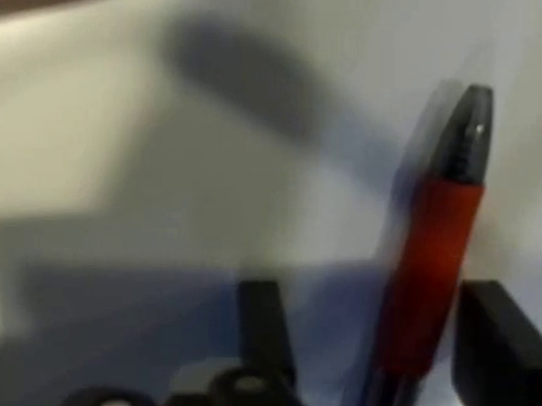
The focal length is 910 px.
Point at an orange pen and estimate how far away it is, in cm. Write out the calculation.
Location: (430, 275)
Edges: (390, 277), (454, 298)
Size in pixels = √((454 − 390)² + (298 − 277)²) = 67 px
Real size ≈ 1.2 cm
Depth = focal length × real size / size in pixels = 910 × 1.2 / 67 = 16.3 cm
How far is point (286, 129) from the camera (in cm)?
15.6
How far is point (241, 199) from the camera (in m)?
0.160
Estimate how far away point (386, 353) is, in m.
0.171
